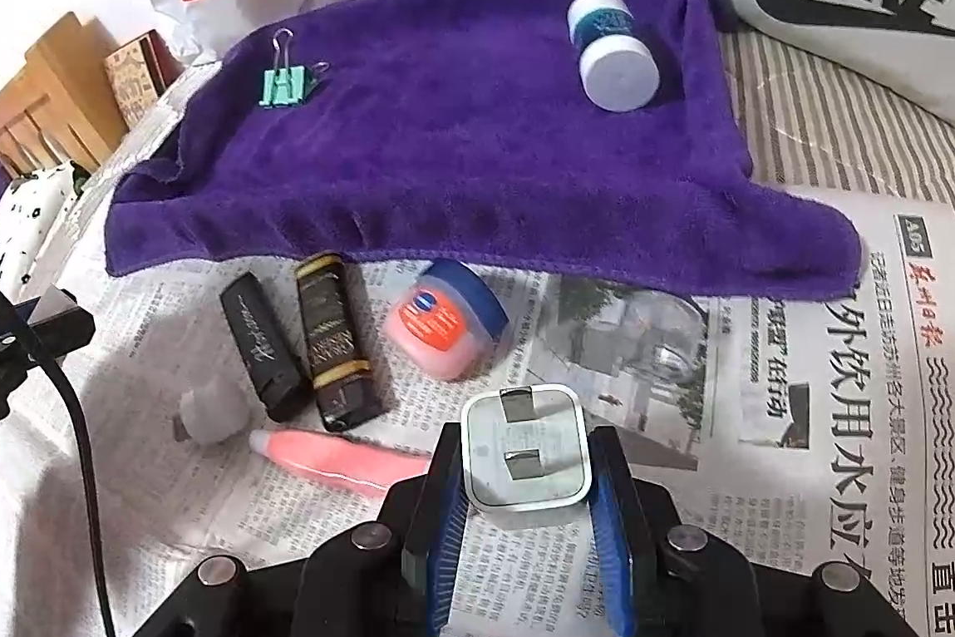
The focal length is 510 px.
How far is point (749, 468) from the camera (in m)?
0.140
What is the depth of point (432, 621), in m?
0.068
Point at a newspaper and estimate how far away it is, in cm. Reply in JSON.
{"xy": [852, 409], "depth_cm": 14.2}
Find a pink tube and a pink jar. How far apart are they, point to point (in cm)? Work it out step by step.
Pink tube: pixel (327, 451), depth ≈ 15.6 cm
Pink jar: pixel (445, 326), depth ≈ 16.6 cm
Gap in the image plane ≈ 5.7 cm
Depth gap = 16.6 - 15.6 = 1.0 cm
Distance = √(gap in the image plane² + depth gap²) = √(5.7² + 1.0²) = 5.8 cm
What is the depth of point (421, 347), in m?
0.165
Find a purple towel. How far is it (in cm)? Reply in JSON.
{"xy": [454, 143], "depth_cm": 24.0}
